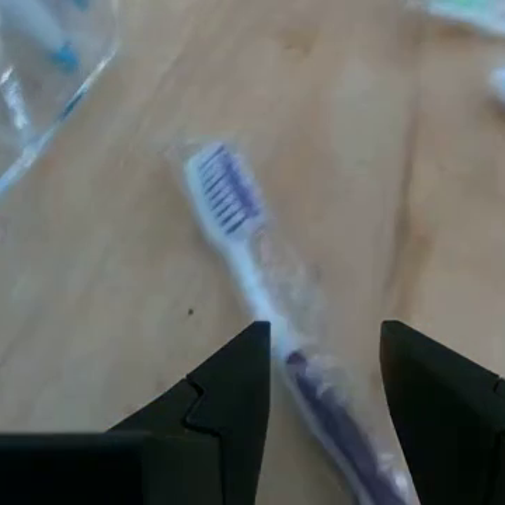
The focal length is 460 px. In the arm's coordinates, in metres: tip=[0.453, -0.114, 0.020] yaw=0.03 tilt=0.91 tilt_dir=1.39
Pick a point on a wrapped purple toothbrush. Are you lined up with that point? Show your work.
Wrapped purple toothbrush: pixel (248, 267)
Going straight down, the gripper lands at: (303, 357)
Error right in the image ≈ -0.016 m
Error up in the image ≈ 0.023 m
Image right, in the arm's axes = (cos(yaw), sin(yaw)) = (cos(0.03), sin(0.03)) = (1.000, 0.030)
Image up, in the arm's axes = (-sin(yaw), cos(yaw)) = (-0.030, 1.000)
Move = error right × image right + error up × image up = -0.016 × (1.000, 0.030) + 0.023 × (-0.030, 1.000) = (-0.017, 0.023) m
New position = tip + move = (0.453, -0.114) + (-0.017, 0.023) = (0.436, -0.091) m
Distance to move = √((-0.017)² + 0.023²) = 0.029 m
Lined up (within 0.02 m)? 0.029 ≥ 0.02, so no
